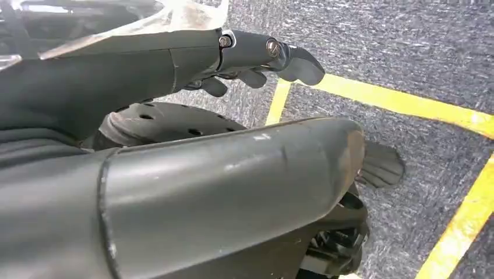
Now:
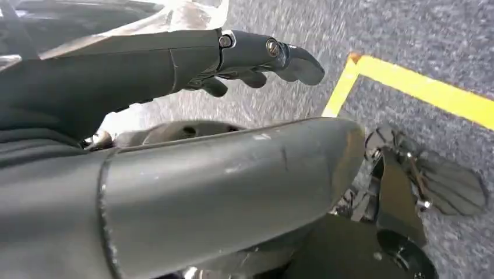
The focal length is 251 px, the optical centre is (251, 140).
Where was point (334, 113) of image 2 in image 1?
[276, 119]
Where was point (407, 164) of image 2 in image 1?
hidden
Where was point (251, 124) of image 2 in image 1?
hidden
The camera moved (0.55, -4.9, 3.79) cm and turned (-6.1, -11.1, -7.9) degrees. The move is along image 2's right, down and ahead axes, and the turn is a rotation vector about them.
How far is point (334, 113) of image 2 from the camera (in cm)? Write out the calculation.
Same point in image 1: (276, 119)
Lens distortion: small
Without the rotation = (276, 119) rotated by (6.1, 11.1, 7.9) degrees = (332, 98)
Disparity in y = 98 - 113 = -15 px
Pixels from centre = 98 - 140 = -42 px
Depth = (focal length * move down - pixels from centre * move ahead) / disparity = (251 * (-4.9) - (-42) * 3.79) / (-15) = (-1229.9 - (-159.18)) / (-15) = -1070.72 / (-15) = 71.4 cm
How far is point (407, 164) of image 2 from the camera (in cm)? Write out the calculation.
Same point in image 1: hidden, so can't triangulate
Depth: about 48.3 cm
